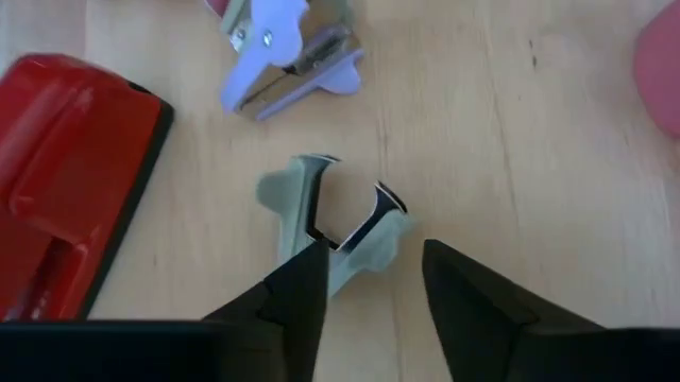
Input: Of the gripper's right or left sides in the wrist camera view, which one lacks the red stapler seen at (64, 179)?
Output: Right.
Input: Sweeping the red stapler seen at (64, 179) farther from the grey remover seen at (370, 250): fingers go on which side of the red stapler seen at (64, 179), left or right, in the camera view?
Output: Right.
